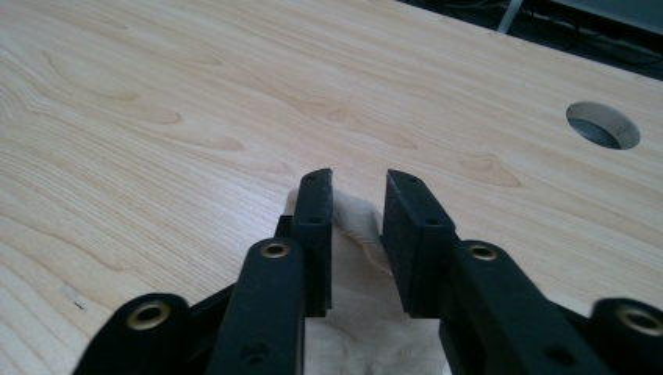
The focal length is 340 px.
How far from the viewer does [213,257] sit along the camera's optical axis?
0.560 ft

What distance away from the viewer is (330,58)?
27.4 cm

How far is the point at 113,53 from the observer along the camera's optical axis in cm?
26.4

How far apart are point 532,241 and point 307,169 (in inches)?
5.22

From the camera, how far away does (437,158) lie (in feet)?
0.712

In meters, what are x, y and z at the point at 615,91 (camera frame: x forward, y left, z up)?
(0.269, -0.227, 0.077)

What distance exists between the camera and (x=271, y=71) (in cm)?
26.0

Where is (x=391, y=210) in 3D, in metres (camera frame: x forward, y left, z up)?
(0.103, -0.018, -0.007)

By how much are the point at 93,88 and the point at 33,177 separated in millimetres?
79

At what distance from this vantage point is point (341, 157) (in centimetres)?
21.3

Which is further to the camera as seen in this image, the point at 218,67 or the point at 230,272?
the point at 218,67

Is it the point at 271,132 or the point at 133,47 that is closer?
the point at 271,132

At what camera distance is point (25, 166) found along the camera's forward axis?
0.647 feet

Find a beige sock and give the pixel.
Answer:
(355,224)

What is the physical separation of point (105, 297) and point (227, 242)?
0.059 meters

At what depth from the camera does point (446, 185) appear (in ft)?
0.671

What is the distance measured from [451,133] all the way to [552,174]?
0.067 metres
